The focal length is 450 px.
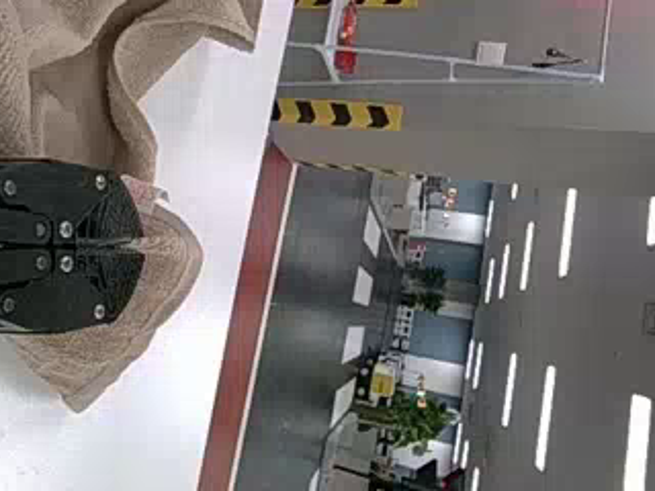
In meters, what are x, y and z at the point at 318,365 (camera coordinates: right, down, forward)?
(-0.115, 1.369, 5.089)

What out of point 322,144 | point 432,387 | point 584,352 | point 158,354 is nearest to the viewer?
point 158,354

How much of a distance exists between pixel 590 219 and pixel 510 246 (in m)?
5.65

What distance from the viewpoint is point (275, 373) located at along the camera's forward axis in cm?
356.4

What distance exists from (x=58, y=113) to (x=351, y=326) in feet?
22.72

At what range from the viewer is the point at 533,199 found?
929.1cm

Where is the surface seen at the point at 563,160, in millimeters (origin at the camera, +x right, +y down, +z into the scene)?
(1221, -441, 2393)

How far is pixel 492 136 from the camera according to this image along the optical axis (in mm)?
2227

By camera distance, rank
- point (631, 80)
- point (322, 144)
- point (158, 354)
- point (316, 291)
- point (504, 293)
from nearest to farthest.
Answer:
point (158, 354) → point (631, 80) → point (322, 144) → point (316, 291) → point (504, 293)

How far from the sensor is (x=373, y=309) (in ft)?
30.63

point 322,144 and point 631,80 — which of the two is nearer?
point 631,80

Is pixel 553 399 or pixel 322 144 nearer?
pixel 322 144

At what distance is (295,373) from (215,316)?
3816 mm

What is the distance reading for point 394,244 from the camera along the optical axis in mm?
10628

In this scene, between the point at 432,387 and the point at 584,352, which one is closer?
the point at 584,352

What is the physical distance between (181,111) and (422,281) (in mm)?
14870

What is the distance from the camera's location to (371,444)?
9.16m

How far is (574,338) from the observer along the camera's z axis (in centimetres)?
552.6

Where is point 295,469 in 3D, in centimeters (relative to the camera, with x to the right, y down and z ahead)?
(-34.7, 240.7, 474.4)

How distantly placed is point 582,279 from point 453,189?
7.41 metres

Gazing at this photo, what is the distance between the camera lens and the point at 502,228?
12.59m

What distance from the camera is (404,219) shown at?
29.621 feet

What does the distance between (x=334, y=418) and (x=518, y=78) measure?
19.286 feet
